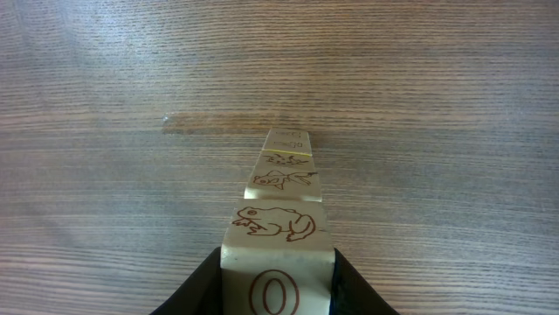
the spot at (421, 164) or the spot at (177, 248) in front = The spot at (421, 164)
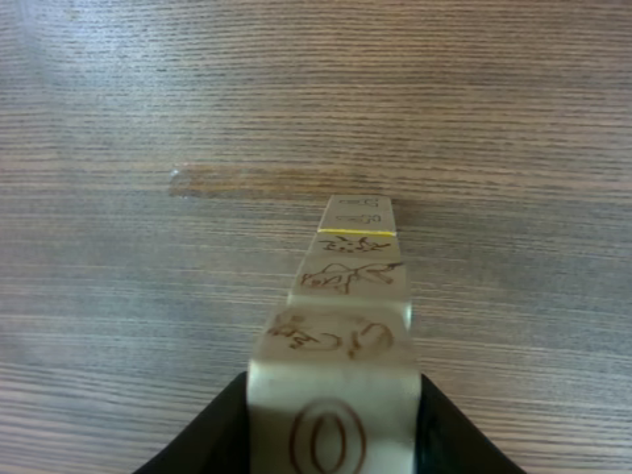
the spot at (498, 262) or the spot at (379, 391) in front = The spot at (379, 391)
